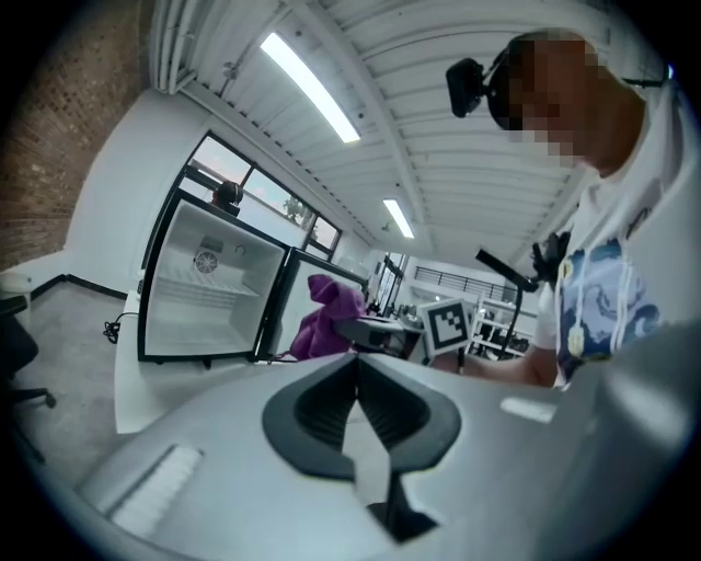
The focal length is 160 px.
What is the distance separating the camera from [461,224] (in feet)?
8.060

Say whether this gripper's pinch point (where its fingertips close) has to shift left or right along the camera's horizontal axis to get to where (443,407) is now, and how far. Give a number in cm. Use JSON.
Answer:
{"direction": "right", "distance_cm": 2.7}

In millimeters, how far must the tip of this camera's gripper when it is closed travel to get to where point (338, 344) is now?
120

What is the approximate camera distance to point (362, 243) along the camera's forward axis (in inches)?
179.92

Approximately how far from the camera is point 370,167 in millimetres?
2040

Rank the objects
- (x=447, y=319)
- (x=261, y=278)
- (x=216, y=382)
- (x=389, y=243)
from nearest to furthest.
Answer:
(x=447, y=319)
(x=216, y=382)
(x=261, y=278)
(x=389, y=243)

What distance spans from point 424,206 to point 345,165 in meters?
1.354

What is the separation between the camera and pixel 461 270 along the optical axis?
12.756 feet

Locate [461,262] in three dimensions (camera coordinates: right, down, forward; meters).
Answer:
(2.530, -0.290, 3.418)

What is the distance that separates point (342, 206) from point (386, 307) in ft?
9.561

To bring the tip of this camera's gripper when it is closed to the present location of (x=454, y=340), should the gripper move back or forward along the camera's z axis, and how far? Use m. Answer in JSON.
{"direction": "forward", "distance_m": 0.080}

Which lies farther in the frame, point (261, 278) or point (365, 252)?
point (365, 252)

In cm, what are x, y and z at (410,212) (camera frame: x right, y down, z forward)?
(104.4, -112.1, 276.7)

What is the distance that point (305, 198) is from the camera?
9.927 ft

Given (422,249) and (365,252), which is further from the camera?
(365,252)

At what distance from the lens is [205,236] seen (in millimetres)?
466

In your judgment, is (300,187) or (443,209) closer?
(443,209)

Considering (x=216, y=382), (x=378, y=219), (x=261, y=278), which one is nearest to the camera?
(x=216, y=382)

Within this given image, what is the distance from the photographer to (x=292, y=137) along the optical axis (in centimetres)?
183.4

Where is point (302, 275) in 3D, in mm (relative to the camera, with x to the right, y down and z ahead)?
(-169, 2, 567)

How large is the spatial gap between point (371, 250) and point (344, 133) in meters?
3.817

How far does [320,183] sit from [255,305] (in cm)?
295.3

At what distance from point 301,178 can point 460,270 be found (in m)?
4.221

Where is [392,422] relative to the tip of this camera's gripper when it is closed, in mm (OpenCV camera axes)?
(14, 25, -39)

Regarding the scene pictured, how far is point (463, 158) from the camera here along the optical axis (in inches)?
52.41

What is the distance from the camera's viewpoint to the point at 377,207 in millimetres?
3062

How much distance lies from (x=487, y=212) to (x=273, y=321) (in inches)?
110.35
